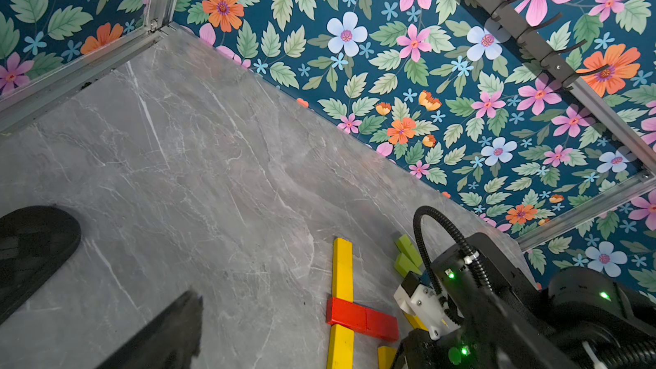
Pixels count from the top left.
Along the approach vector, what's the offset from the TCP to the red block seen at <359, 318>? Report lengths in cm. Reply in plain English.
Looking down the gripper's axis, the fingertips are behind the red block seen at <359, 318> by 19 cm.
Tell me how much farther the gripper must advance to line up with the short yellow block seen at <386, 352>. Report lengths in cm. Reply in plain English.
Along the gripper's pointing direction, the short yellow block seen at <386, 352> lies ahead of the fingertips by 16 cm.
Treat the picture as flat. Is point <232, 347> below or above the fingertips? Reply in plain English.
Point <232, 347> appears below the fingertips in the picture.
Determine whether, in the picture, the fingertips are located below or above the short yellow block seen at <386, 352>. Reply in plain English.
In the picture, the fingertips are above the short yellow block seen at <386, 352>.
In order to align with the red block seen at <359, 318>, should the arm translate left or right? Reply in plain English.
To reach the red block seen at <359, 318>, the hand has to go right.
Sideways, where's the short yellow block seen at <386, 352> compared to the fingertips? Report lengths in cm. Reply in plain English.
To be in line with the short yellow block seen at <386, 352>, the fingertips should slide 6 cm to the right.
